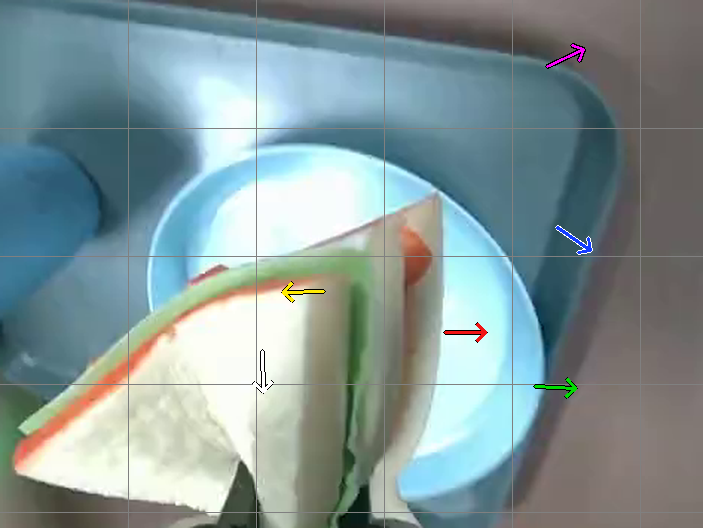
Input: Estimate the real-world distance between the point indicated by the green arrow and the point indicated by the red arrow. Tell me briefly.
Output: Around 0.054 m, point to point.
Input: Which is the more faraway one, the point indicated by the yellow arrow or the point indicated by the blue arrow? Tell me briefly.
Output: That's the point indicated by the blue arrow.
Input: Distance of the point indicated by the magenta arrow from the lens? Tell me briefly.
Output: Close to 0.193 m.
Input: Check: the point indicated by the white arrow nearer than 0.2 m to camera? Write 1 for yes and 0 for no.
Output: 1
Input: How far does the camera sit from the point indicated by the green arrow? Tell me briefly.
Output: Around 0.254 m.
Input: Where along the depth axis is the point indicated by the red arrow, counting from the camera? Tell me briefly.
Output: Roughly 0.238 m from the viewpoint.
